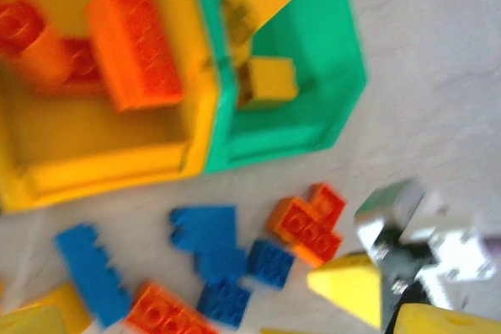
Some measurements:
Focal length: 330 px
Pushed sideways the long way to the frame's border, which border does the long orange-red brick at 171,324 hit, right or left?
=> right
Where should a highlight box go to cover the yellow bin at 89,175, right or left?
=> left
